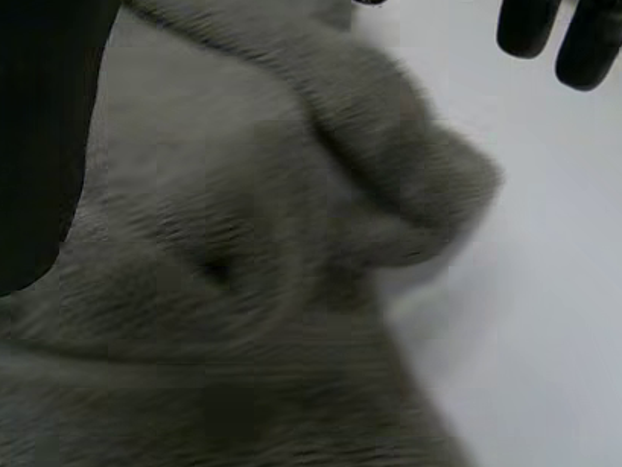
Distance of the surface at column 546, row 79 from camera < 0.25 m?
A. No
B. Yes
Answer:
A. No
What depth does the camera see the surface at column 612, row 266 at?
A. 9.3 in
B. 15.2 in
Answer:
B. 15.2 in
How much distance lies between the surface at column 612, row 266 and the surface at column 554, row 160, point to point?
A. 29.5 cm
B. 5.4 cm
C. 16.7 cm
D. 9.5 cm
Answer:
D. 9.5 cm
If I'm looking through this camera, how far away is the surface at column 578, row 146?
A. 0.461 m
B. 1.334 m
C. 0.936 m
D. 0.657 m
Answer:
A. 0.461 m
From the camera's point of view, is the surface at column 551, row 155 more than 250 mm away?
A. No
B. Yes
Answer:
B. Yes
